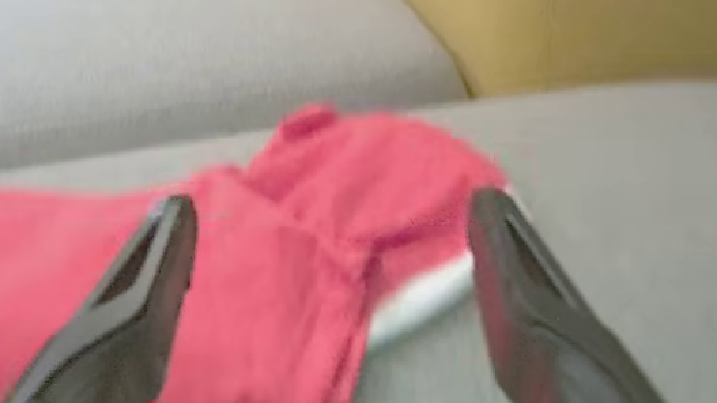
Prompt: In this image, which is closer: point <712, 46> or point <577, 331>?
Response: point <577, 331>

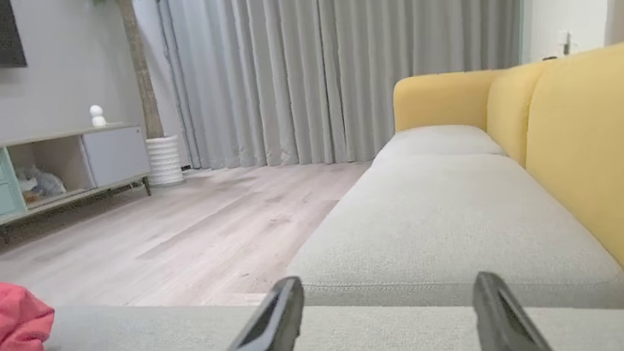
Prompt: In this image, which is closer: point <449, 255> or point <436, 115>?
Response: point <449, 255>

